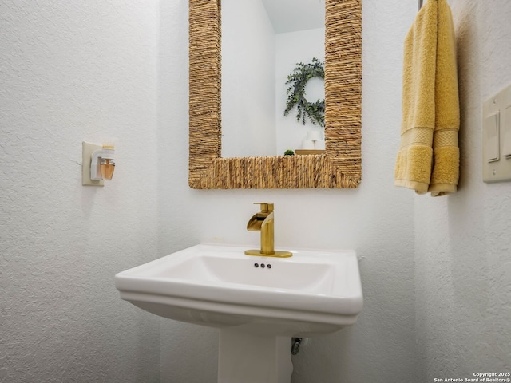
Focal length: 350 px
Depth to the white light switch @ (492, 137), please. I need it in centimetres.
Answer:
55.8 cm
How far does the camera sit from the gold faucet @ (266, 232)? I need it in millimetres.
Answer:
996 mm
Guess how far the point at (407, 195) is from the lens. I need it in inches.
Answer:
39.5 in
